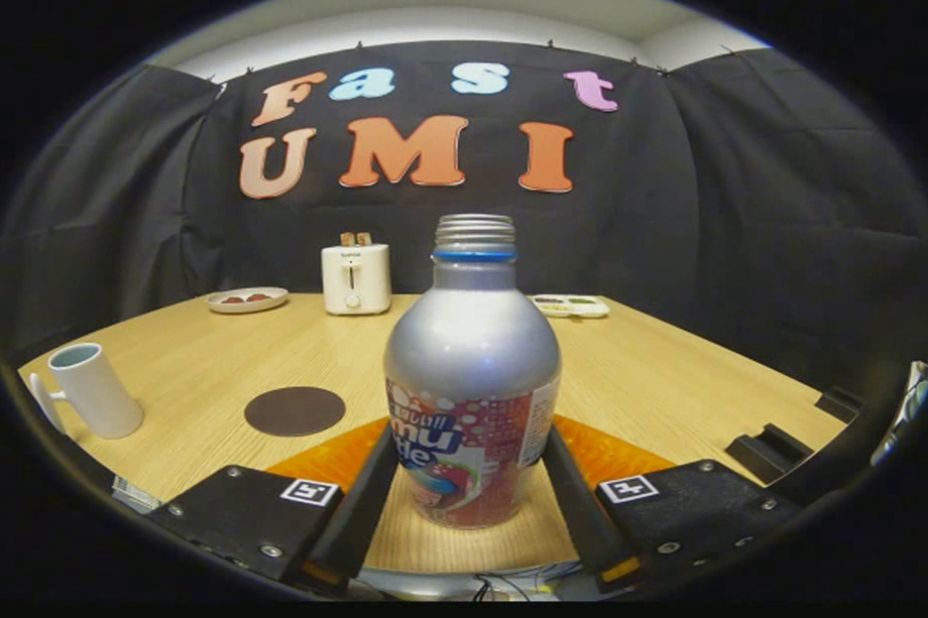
Let's figure out how wide the bottle is.
about 6 centimeters
What's the depth to the bottle?
about 10 centimeters
How far is the dark coaster from me, looking through this camera?
about 28 centimeters
